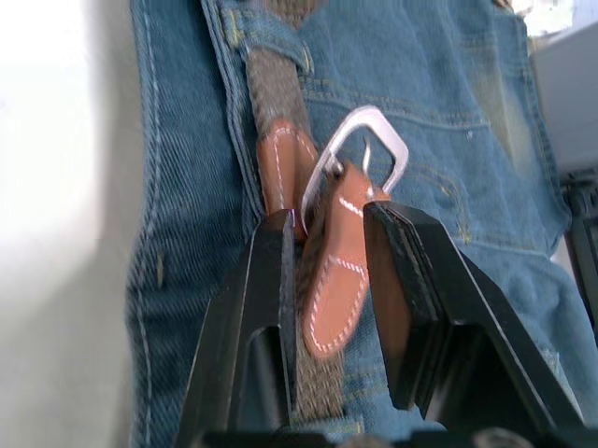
Q: Say the depth of the spot at pixel (x=32, y=328). Give it in mm.
A: Estimated at 74 mm.
Q: Depth reading at the spot at pixel (x=56, y=338)? Give it in mm.
A: Somewhere near 77 mm.
Q: Is the spot at pixel (x=419, y=116) nearer the camera than the spot at pixel (x=438, y=413) is? True or false?
A: False
Q: Quick one: depth of the spot at pixel (x=293, y=410)? Give it in mm.
A: About 69 mm from the camera.
Q: Distance of the spot at pixel (x=375, y=251) from the lens? Give it in mm.
A: Maybe 85 mm.
Q: How far is the spot at pixel (x=293, y=410) away from the spot at pixel (x=32, y=328)? Give it in mm.
A: approx 55 mm
Q: Estimate the distance between the camera and the spot at pixel (x=505, y=278). Give it in mm.
A: Estimated at 217 mm.
